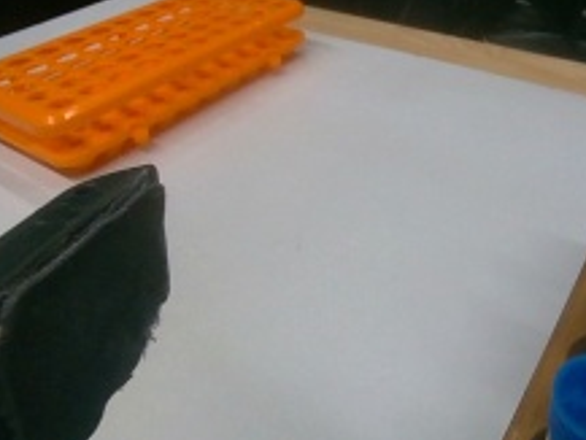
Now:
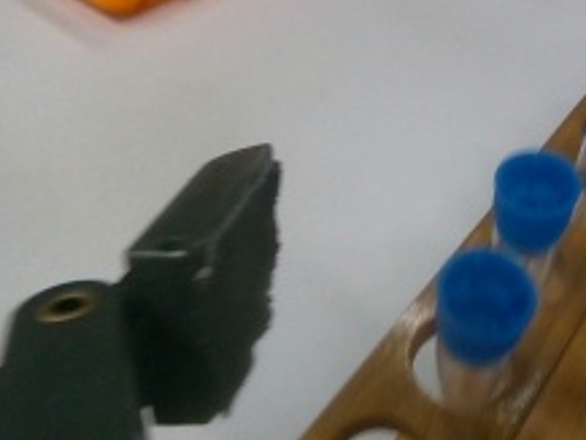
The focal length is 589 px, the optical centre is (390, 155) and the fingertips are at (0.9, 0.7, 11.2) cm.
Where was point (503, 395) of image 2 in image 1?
out of view
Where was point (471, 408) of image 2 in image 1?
out of view
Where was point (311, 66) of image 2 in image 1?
[284, 213]
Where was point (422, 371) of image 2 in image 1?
out of view
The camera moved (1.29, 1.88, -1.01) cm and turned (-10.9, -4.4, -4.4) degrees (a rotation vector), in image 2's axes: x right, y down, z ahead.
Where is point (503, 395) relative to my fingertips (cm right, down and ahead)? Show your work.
Same point in image 1: out of view, so can't triangulate
Depth ~ 12.7 cm
Right of the camera = (x - centre x) * depth / focal length = (503 - 390) * 12.7 / 589 = 2.4 cm
Down from the camera = (y - centre y) * depth / focal length = (395 - 155) * 12.7 / 589 = 5.2 cm
From the fingertips = (right, down, depth) - fingertips = (2.4, 5.2, 12.7) - (0.9, 0.7, 11.2) = (1.5, 4.5, 1.5) cm
Is that point where the fingertips would close? no
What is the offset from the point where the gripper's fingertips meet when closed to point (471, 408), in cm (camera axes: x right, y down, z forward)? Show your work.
Same point in image 1: out of view, so can't triangulate
Depth ~ 12.5 cm
Right of the camera = (x - centre x) * depth / focal length = (471 - 390) * 12.5 / 589 = 1.7 cm
Down from the camera = (y - centre y) * depth / focal length = (408 - 155) * 12.5 / 589 = 5.4 cm
From the fingertips = (right, down, depth) - fingertips = (1.7, 5.4, 12.5) - (0.9, 0.7, 11.2) = (0.8, 4.7, 1.3) cm
Is that point where the fingertips would close? no
